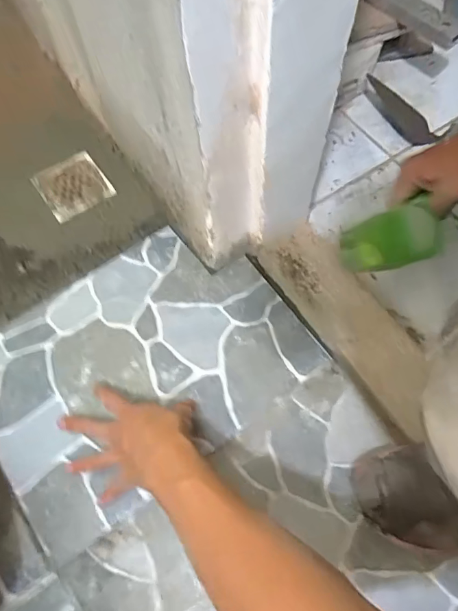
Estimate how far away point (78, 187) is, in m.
0.68
